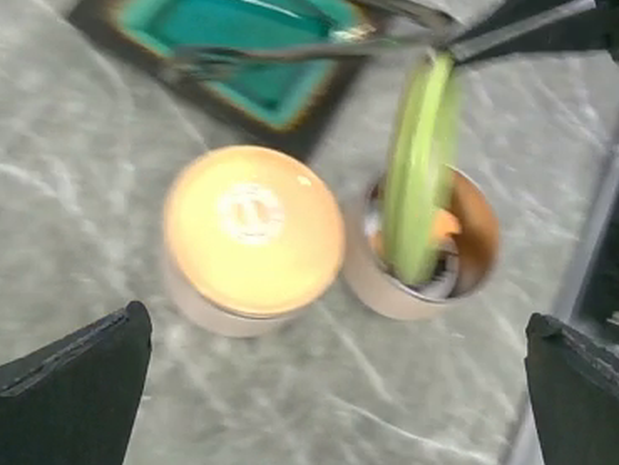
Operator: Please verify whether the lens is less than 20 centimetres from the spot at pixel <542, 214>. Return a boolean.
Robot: false
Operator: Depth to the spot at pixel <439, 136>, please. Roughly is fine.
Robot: roughly 28 centimetres
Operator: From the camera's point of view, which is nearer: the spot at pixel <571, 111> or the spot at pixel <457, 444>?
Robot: the spot at pixel <457, 444>
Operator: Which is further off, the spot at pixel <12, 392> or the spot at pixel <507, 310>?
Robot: the spot at pixel <507, 310>
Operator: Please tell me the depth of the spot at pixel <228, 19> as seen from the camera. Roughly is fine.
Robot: roughly 55 centimetres
